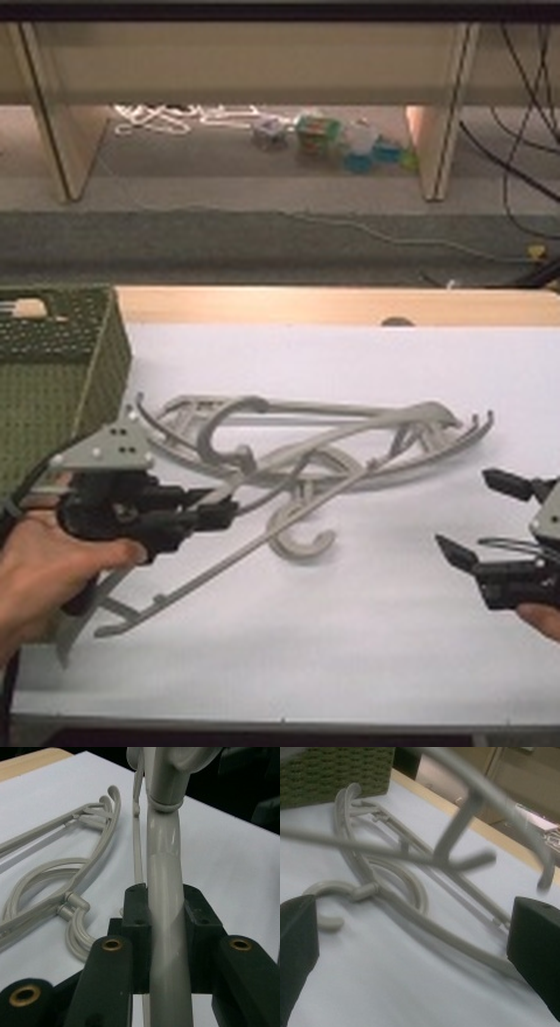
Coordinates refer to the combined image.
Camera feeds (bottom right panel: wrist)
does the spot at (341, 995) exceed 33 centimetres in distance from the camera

no

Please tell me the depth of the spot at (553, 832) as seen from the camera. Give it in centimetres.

about 229.8 centimetres

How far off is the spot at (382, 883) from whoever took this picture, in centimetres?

about 30.2 centimetres

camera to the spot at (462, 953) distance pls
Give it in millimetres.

about 284 millimetres

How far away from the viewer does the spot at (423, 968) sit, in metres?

about 0.259 metres

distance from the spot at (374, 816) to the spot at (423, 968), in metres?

about 0.257 metres

